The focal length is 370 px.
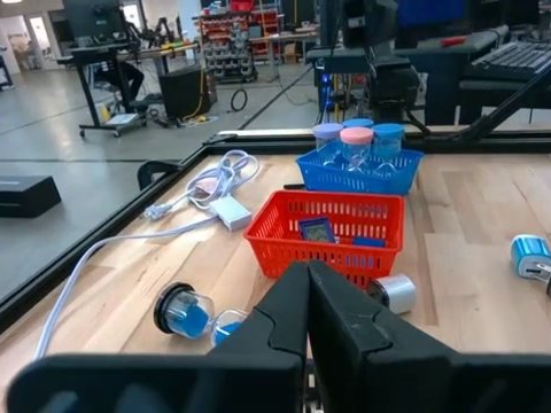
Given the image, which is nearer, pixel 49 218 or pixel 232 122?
pixel 49 218

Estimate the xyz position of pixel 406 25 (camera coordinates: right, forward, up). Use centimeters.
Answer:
(16.1, 45.6, 22.2)

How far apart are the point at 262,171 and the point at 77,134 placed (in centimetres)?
464.1

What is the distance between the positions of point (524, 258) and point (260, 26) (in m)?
5.48

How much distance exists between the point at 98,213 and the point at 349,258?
2.65 meters

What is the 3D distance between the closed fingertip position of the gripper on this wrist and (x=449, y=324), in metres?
0.27

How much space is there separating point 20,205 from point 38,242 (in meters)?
0.57

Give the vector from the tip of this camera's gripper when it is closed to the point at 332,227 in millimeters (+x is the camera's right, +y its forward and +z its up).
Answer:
(59, 342, -6)

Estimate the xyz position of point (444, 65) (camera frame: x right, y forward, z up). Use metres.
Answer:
(0.420, 0.923, 0.349)

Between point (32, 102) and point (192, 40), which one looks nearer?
point (192, 40)

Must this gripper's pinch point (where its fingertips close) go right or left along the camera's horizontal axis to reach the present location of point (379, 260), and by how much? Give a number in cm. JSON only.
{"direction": "right", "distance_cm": 8.5}

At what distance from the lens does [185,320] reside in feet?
1.06

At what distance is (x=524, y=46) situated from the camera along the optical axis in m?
1.07

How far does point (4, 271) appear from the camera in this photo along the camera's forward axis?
209.2 cm

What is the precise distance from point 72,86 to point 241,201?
6.53 meters

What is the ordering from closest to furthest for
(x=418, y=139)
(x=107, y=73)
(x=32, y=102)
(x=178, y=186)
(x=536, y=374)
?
(x=536, y=374)
(x=178, y=186)
(x=418, y=139)
(x=107, y=73)
(x=32, y=102)

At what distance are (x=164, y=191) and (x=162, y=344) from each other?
0.35 m

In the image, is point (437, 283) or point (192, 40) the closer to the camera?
point (437, 283)

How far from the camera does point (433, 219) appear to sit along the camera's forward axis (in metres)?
0.48

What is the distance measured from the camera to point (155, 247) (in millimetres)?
482

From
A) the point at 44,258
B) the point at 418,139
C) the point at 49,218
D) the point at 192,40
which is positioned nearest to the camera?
the point at 418,139

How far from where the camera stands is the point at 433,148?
2.248 feet

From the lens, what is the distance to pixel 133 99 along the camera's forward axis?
4.58 meters

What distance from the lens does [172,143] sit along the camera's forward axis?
12.815ft

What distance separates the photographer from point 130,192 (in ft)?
9.65

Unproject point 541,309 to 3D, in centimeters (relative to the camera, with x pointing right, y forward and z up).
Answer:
(23.4, 32.5, -9.0)

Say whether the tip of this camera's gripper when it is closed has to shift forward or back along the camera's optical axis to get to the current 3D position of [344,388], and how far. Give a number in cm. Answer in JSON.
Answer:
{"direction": "back", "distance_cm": 4.1}
